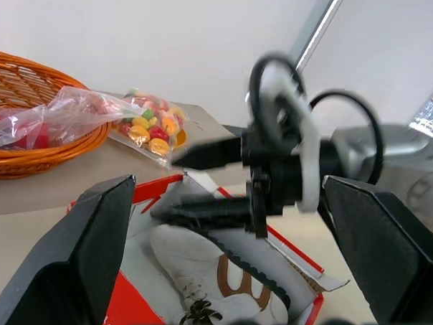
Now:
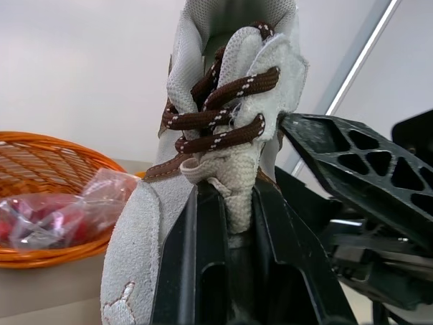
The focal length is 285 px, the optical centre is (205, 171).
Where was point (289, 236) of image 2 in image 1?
on the gripper
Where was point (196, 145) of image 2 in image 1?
moved
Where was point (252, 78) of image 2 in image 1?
out of view
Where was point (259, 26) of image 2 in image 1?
out of view
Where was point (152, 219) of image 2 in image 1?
out of view
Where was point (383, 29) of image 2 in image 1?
out of view
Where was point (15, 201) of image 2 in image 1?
out of view
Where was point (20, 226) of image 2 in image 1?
out of view
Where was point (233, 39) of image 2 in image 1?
out of view
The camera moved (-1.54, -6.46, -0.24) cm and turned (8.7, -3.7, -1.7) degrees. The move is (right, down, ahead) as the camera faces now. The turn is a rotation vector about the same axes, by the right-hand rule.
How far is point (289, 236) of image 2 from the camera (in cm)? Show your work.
Same point in image 1: it moves with the camera, so can't triangulate
Depth by eye ≈ 6.3 cm
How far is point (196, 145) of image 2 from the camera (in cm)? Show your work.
Same point in image 1: it moved, so can't triangulate
Depth by eye ≈ 8.1 cm
